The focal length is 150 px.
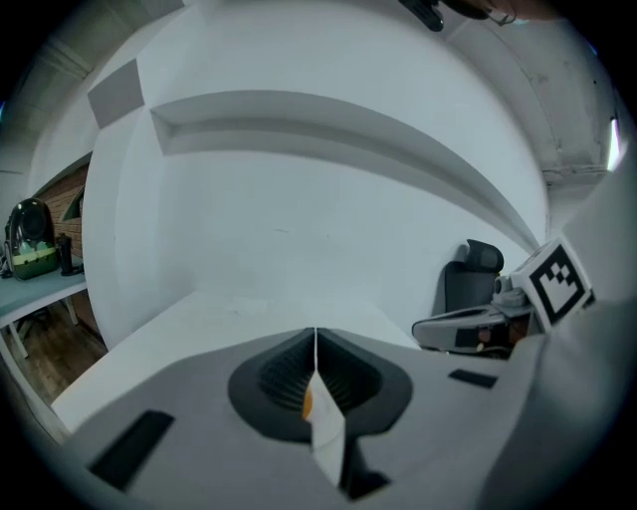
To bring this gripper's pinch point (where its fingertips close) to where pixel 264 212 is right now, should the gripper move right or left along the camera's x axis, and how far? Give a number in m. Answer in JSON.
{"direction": "left", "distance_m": 0.202}

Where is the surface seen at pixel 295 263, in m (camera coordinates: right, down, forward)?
(-0.088, 0.033, 0.555)

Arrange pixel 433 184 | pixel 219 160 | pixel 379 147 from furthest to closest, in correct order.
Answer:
pixel 433 184
pixel 379 147
pixel 219 160

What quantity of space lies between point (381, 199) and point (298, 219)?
34.8cm

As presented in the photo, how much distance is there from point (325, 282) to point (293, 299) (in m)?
0.147

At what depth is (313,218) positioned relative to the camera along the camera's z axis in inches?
21.27

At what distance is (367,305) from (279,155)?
70.5 centimetres

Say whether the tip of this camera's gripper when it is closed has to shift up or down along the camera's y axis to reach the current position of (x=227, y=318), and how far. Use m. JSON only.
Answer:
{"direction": "down", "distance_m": 0.143}

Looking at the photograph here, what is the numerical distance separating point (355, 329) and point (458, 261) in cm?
71.2

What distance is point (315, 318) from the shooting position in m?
0.490

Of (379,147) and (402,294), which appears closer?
(379,147)

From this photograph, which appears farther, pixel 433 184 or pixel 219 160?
pixel 433 184

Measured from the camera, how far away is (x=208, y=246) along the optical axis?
49.4cm

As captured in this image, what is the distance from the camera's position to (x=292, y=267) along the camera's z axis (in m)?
0.556

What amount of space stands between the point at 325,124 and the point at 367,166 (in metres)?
0.236

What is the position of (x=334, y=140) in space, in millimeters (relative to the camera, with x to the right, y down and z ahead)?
(64, -445, 503)

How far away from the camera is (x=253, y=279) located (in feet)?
1.769

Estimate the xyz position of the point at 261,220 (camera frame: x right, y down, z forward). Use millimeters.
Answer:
(-206, -122, 513)

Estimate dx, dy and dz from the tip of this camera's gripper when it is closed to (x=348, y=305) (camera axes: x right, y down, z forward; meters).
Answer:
(0.120, 0.161, 0.501)

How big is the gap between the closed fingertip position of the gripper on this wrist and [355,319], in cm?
46.2

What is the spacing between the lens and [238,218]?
19.62 inches

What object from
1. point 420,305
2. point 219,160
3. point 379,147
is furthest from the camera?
point 420,305

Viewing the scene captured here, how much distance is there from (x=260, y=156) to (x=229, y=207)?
8.61 inches

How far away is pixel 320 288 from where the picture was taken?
1.921 feet

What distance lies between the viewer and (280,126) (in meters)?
0.463

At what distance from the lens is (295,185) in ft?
1.679
